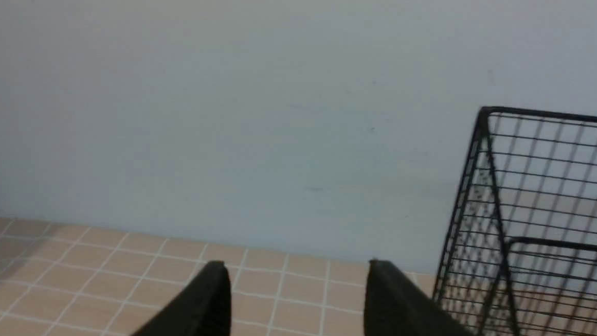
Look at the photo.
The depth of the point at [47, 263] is 49.0 centimetres.
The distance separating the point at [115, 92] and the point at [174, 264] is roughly 19.4 centimetres.
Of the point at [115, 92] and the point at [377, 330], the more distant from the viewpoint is the point at [115, 92].
